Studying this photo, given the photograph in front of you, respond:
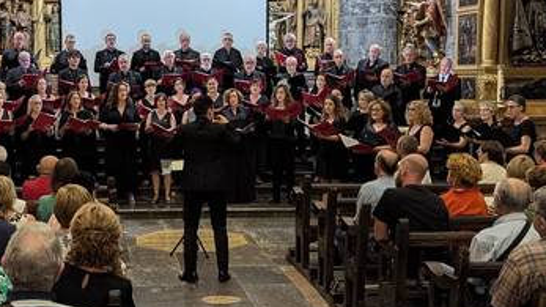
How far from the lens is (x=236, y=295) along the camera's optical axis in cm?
754

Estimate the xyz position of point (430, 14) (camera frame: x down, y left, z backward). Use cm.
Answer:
(-230, -259, -1511)

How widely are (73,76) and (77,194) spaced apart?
802cm

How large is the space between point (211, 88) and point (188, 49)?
2.87 m

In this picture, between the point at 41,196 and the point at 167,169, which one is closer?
the point at 41,196

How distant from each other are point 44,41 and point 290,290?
16.2 meters

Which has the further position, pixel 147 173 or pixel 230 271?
pixel 147 173

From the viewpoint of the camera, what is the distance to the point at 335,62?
13.1 m

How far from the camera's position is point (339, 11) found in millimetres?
20706

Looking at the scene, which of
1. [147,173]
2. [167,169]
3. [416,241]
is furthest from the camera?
[147,173]

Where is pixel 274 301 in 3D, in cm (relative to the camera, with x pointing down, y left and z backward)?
(121, -1, -741)

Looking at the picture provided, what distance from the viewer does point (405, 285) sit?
19.4ft

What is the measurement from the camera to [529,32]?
13.0 metres

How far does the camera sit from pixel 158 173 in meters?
11.8

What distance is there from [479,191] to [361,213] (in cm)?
88

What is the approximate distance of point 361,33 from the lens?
18.4 meters

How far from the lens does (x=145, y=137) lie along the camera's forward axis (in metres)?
12.1

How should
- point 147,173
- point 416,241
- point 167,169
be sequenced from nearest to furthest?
point 416,241, point 167,169, point 147,173

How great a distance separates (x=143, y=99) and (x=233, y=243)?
293 cm

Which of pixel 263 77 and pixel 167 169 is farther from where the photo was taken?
pixel 263 77

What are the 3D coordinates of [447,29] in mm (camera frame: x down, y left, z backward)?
(-2008, -2794, -14737)

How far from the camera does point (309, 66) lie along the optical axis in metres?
16.3

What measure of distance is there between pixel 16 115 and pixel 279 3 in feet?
38.4
